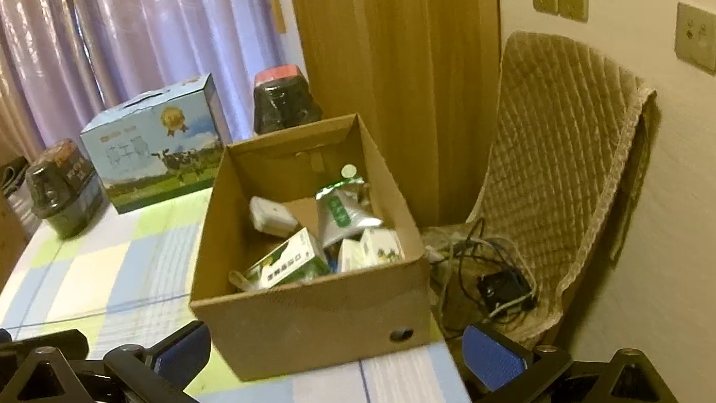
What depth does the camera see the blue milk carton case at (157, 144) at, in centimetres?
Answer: 66.3 cm
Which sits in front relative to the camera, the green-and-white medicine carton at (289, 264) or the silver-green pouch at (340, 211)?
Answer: the green-and-white medicine carton
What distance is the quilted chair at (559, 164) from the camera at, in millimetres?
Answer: 669 mm
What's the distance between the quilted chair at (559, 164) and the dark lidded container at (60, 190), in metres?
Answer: 1.008 m
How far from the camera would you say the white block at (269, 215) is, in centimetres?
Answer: 54.7 cm
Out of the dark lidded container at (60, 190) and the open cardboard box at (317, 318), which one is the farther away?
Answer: the dark lidded container
